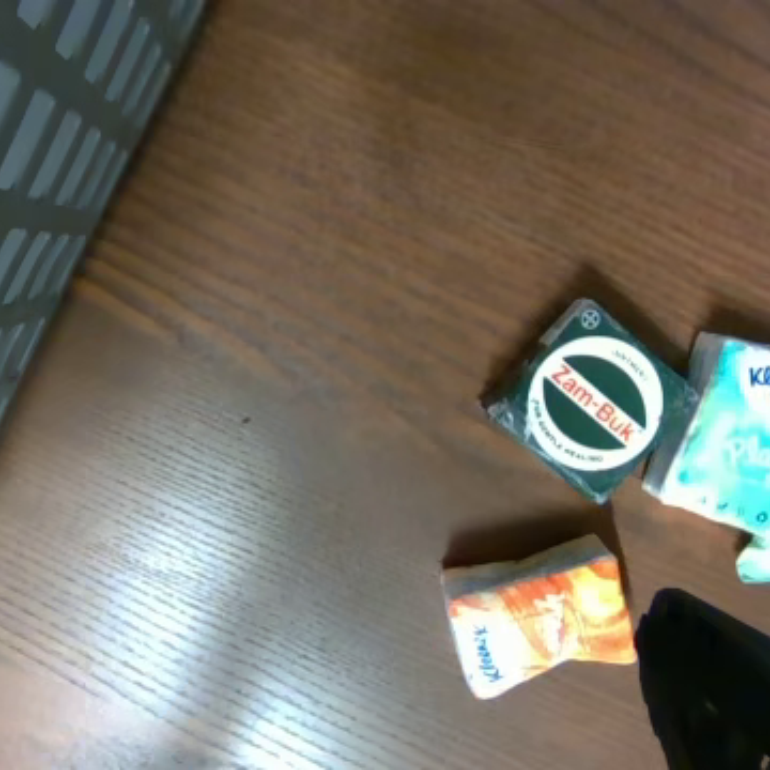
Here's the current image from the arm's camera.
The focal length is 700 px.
the packet at (535, 608) left or right of hand:
Right.
the packet at (535, 608) forward distance from tips along the approach axis:
15 centimetres.
